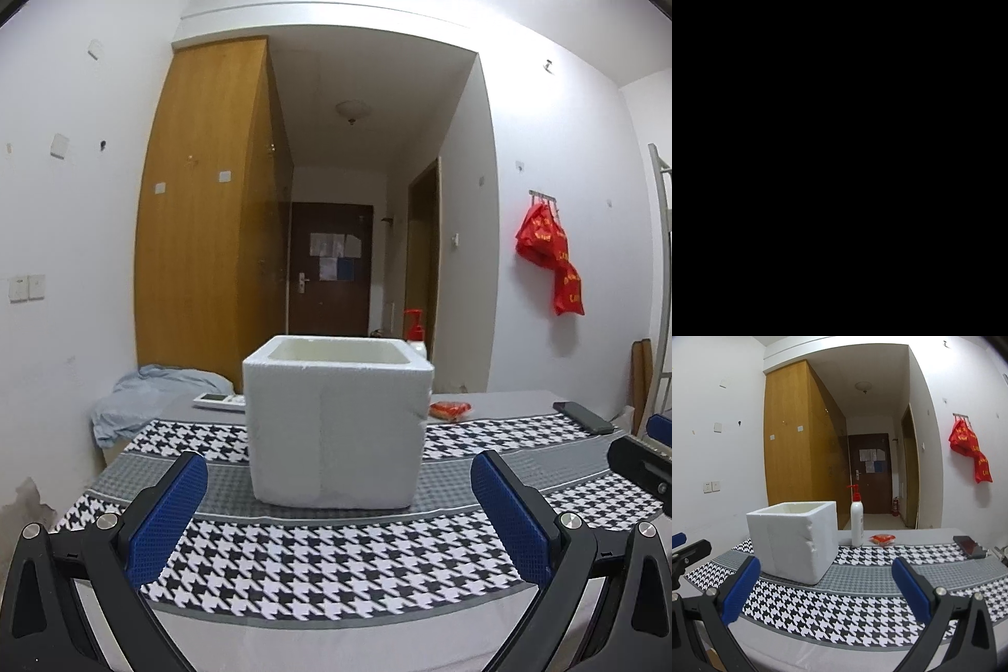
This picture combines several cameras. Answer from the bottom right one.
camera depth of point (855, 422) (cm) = 374.1
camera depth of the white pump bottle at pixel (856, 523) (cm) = 49.3
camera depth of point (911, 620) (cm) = 19.1
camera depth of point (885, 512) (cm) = 395.6
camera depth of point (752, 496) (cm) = 146.7
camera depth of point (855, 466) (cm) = 393.5
